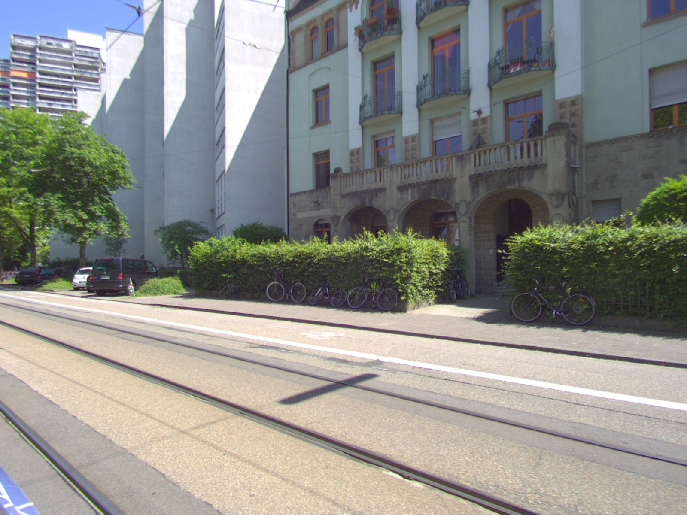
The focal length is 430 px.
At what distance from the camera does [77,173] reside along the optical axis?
91.9 ft

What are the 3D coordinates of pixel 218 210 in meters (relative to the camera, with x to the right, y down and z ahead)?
(-9.58, -3.54, 32.43)

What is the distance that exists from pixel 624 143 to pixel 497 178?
4.01 meters

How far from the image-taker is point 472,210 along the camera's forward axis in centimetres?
1544

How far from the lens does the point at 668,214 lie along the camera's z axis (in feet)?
31.1

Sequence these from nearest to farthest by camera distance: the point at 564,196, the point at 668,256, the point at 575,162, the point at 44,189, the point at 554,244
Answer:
the point at 668,256
the point at 554,244
the point at 564,196
the point at 575,162
the point at 44,189

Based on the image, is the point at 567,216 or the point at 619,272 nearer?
the point at 619,272

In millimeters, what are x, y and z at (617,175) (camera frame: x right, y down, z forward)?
(8911, -2600, 14260)

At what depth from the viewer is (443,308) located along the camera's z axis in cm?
1265

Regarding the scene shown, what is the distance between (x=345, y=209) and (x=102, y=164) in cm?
1852

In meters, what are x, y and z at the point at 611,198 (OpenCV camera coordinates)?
(8.88, -1.90, 14.53)

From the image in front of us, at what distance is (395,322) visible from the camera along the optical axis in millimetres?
10385

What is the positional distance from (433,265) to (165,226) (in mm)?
26973

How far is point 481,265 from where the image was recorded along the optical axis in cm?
1657

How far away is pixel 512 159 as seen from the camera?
14325 mm

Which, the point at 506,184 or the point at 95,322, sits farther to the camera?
the point at 506,184

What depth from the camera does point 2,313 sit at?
1360 cm

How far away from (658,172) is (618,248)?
641 centimetres

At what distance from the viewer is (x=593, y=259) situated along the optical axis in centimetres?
943

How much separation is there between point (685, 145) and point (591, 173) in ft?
8.12

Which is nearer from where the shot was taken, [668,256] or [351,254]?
[668,256]

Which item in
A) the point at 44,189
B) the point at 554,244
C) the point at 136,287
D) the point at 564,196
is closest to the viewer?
the point at 554,244

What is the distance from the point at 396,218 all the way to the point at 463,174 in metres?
3.20
